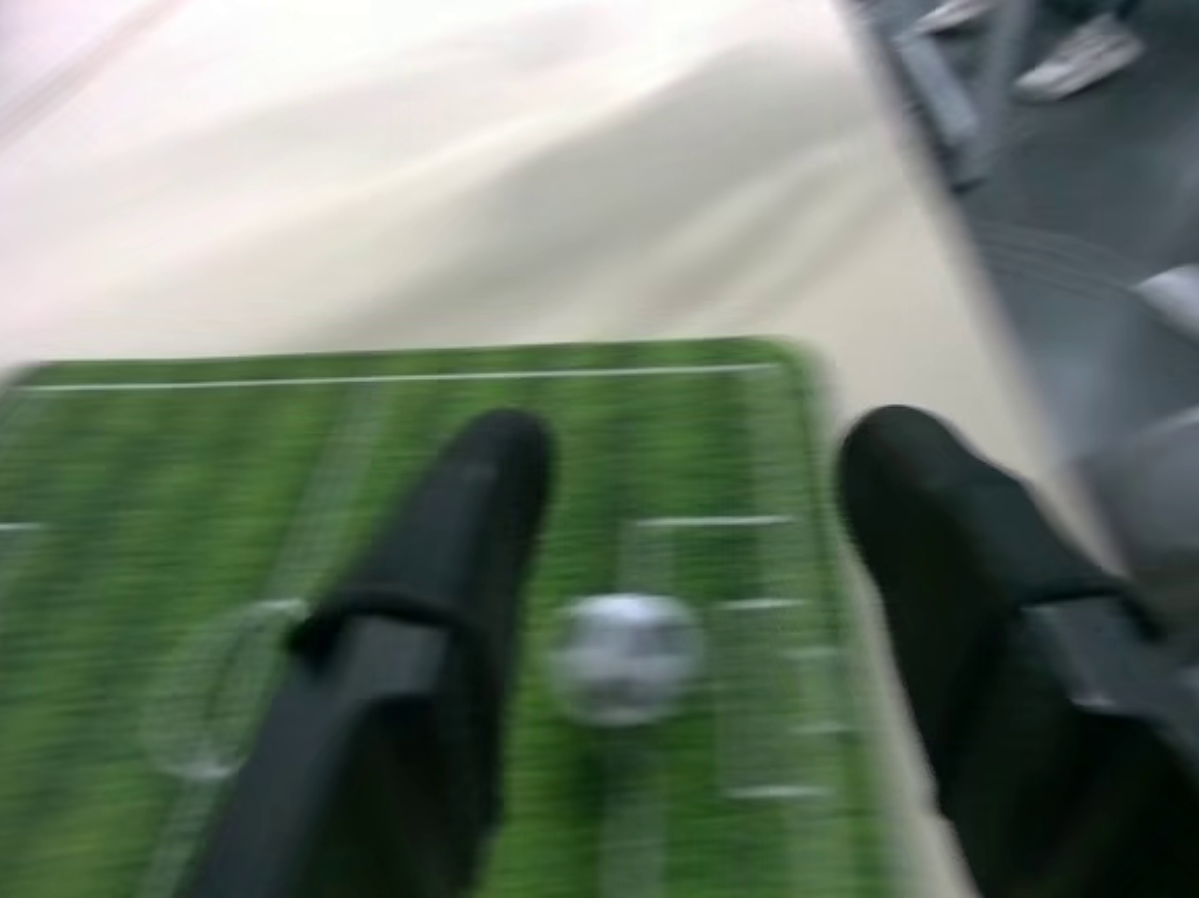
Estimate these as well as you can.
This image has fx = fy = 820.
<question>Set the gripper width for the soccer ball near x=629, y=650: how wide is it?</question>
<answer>Maybe 29 millimeters.</answer>
